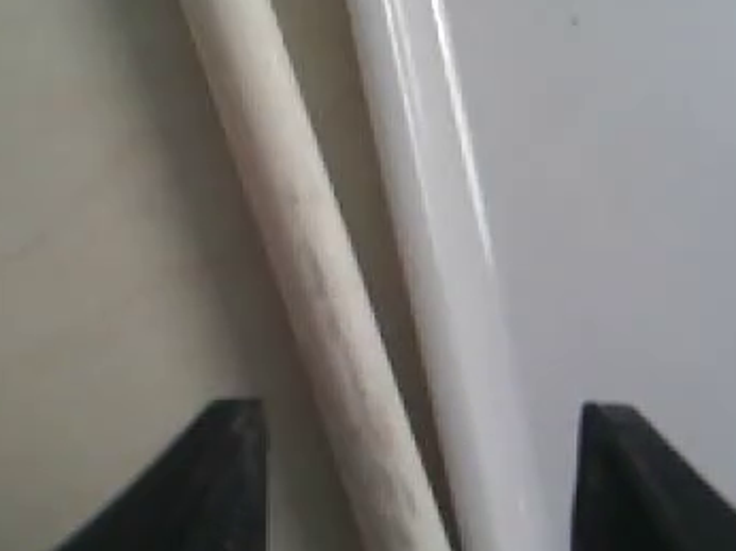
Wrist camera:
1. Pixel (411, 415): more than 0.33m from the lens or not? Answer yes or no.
No.
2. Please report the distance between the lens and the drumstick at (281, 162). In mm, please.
171mm.
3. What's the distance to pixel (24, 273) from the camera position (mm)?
172mm.
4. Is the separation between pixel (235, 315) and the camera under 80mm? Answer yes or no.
No.
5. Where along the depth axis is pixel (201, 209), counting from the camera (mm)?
177mm.
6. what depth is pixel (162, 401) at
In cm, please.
18.0cm.
